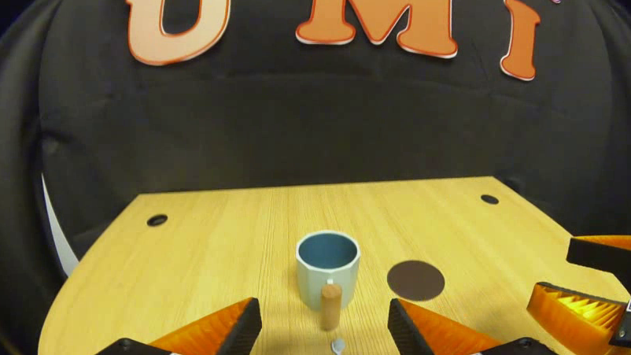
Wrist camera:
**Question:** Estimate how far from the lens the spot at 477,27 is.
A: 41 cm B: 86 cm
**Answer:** A: 41 cm

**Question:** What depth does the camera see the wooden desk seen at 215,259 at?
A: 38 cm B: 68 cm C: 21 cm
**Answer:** A: 38 cm

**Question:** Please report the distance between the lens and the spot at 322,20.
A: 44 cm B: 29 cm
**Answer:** A: 44 cm

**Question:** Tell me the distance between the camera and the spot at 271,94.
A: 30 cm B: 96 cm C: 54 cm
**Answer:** C: 54 cm

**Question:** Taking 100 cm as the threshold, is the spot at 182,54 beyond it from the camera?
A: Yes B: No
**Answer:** B: No

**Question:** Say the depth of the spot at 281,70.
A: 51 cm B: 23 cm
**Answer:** A: 51 cm

